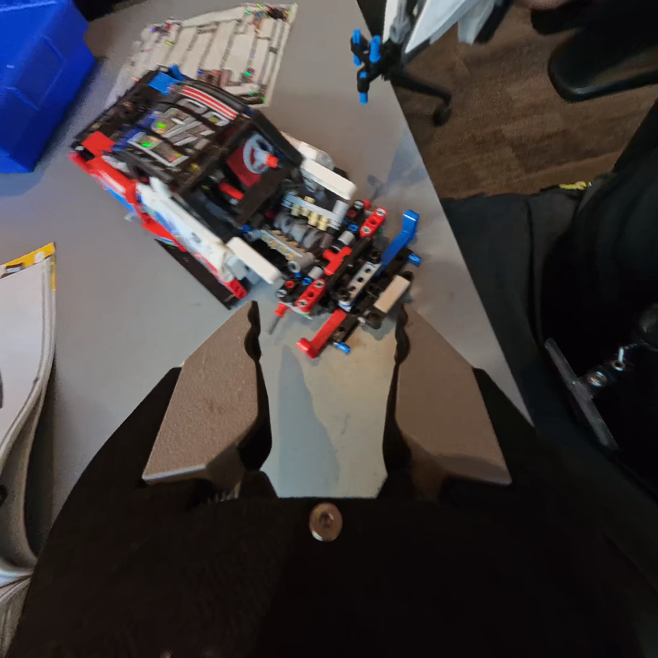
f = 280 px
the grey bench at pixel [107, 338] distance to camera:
219 millimetres
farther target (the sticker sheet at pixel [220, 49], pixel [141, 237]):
The sticker sheet at pixel [220, 49]
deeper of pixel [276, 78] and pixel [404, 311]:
Pixel [276, 78]
